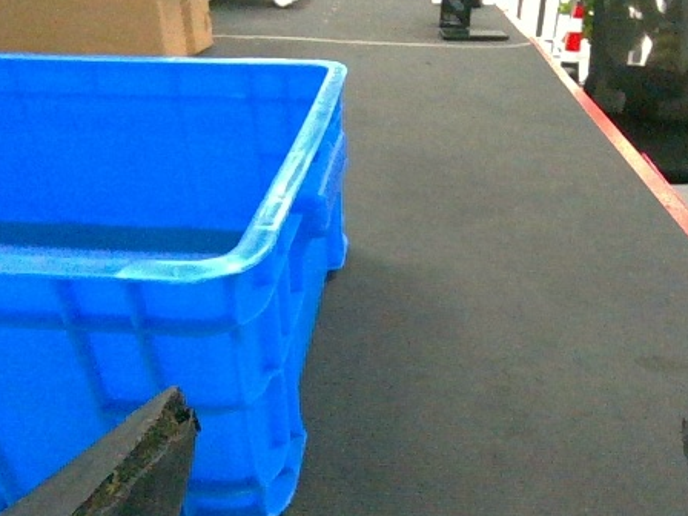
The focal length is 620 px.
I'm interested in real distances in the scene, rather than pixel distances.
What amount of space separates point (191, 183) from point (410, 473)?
1.089ft

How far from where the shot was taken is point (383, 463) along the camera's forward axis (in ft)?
1.197

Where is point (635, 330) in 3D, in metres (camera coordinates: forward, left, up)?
(0.473, -0.232, -0.058)

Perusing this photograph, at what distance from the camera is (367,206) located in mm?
686

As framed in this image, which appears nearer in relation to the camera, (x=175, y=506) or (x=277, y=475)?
(x=175, y=506)

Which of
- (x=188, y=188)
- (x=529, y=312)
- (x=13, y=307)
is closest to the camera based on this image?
(x=13, y=307)

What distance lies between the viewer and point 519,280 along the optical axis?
0.544 metres

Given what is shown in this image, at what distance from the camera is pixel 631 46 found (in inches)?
84.30

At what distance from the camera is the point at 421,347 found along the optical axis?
1.504ft

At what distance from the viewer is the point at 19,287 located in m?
0.249

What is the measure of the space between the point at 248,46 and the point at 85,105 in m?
0.909

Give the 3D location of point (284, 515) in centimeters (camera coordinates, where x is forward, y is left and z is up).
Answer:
(33.5, 3.2, -14.1)

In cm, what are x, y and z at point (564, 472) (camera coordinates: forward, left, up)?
(35.3, -13.1, -12.8)

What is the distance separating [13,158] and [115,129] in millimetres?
105

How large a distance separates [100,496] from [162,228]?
534mm

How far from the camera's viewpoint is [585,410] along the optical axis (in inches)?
15.63

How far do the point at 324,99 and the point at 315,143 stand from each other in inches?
3.00

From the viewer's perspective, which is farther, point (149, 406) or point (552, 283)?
point (552, 283)

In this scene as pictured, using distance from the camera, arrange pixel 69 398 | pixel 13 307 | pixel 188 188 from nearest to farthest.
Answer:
pixel 13 307, pixel 69 398, pixel 188 188

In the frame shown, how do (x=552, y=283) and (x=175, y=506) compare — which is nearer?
(x=175, y=506)

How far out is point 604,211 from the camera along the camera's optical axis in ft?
2.208

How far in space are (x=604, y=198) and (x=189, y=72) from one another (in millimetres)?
479

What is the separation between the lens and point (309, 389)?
0.421 metres
